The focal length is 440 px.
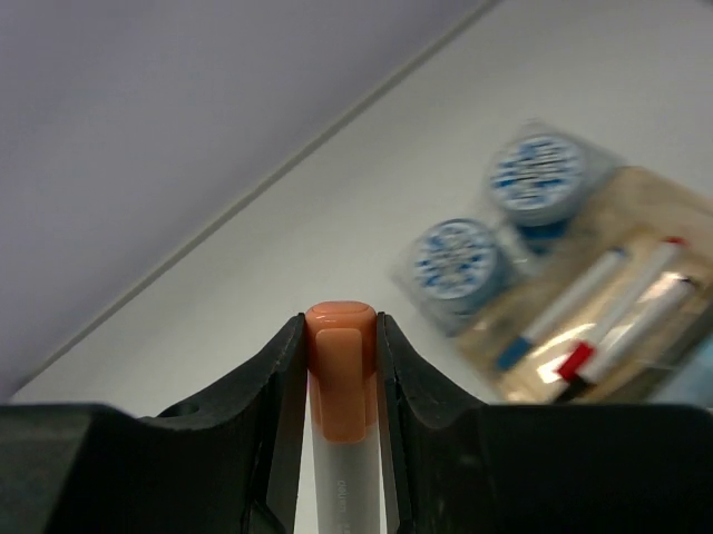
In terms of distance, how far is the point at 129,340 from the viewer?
64.9cm

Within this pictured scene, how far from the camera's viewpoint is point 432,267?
1.050ft

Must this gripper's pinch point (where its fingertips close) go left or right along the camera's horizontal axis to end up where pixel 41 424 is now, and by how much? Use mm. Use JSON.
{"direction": "left", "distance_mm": 19}

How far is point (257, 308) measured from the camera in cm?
51.9

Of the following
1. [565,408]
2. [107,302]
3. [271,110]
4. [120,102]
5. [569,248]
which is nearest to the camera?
[565,408]

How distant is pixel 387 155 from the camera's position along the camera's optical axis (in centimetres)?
50.0

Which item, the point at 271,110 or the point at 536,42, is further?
the point at 271,110

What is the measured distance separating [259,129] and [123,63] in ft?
0.534

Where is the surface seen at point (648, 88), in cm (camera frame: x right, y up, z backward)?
(23.9, 15.0, -35.8)

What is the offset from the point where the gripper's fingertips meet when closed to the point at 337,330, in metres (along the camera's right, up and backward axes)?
(-0.001, 0.001, 0.015)

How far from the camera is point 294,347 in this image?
0.114m

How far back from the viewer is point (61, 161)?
0.516 m

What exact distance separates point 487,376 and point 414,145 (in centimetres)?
26.4

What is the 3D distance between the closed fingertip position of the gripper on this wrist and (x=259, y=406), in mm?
72

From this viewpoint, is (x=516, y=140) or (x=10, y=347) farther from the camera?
(x=10, y=347)

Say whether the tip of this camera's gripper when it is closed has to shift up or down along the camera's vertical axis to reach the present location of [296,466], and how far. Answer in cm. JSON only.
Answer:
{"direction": "down", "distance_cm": 3.1}

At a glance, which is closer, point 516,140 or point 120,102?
point 516,140

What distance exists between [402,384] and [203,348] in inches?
19.92

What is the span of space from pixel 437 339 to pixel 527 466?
1.156ft

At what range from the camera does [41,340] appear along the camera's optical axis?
75.0 cm

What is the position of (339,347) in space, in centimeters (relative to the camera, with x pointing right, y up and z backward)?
(-0.6, -2.4, -13.6)

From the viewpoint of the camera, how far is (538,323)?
315mm

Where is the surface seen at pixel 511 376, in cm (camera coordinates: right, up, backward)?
(11.5, -8.0, -32.9)

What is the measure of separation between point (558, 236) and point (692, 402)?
123 millimetres

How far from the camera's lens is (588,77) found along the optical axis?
0.393 metres

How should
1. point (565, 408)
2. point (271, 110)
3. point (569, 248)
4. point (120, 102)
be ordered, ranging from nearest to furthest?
point (565, 408) < point (569, 248) < point (120, 102) < point (271, 110)

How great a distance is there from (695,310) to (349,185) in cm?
35.3
